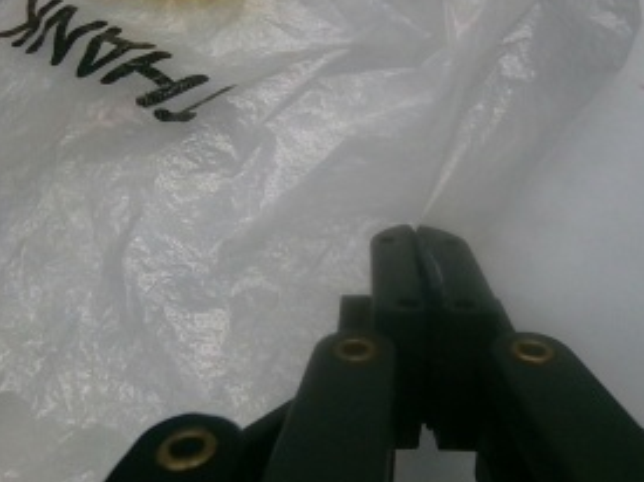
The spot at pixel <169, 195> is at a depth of 150 millimetres.
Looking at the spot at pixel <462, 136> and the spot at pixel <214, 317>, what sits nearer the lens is the spot at pixel <214, 317>.
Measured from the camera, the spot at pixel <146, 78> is 175 millimetres away.
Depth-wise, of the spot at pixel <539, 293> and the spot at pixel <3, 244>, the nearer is the spot at pixel <539, 293>.
